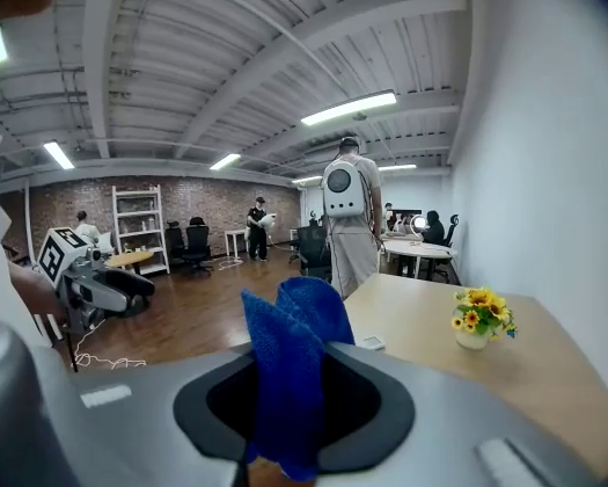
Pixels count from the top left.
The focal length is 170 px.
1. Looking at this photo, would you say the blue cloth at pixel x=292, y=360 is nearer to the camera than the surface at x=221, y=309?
Yes
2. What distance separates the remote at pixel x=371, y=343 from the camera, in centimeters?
Depth: 43.9 cm.
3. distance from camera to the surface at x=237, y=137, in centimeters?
335.8 cm from the camera.
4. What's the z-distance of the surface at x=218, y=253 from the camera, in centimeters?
Close to 470.7 cm.
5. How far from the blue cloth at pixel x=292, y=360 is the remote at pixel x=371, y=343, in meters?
Estimated: 0.471 m.
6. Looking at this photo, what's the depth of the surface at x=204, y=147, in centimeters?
It's 283.5 cm away.
